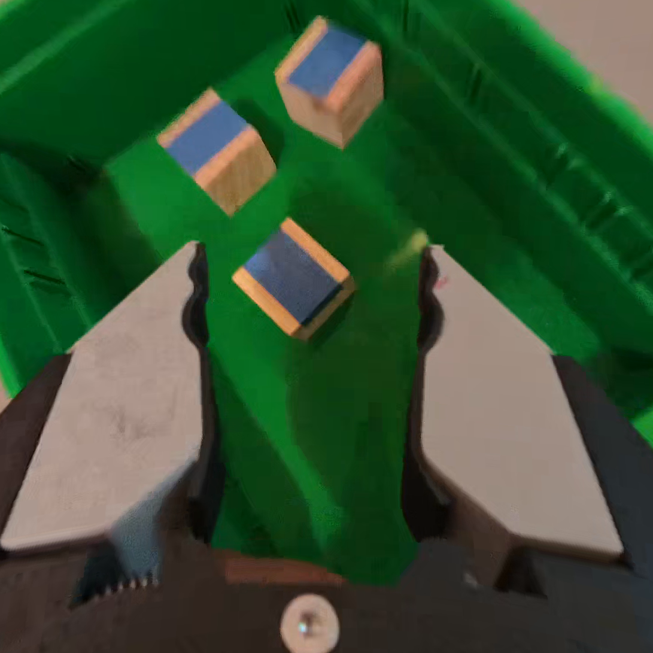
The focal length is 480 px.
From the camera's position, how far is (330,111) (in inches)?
8.98

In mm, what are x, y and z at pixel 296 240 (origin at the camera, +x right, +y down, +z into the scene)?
(-14, -41, 216)

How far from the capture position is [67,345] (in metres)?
0.195

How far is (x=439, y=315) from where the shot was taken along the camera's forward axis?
102 millimetres

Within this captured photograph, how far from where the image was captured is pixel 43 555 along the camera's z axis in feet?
0.202

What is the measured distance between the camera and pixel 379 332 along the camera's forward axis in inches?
9.69

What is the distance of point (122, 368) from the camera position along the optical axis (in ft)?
0.286

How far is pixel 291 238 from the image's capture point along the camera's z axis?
0.216m

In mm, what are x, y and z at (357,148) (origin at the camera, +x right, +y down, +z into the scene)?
(16, -101, 262)

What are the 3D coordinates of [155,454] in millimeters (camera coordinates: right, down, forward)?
(-26, 18, 73)

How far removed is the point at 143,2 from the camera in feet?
0.710

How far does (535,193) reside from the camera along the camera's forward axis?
0.656ft
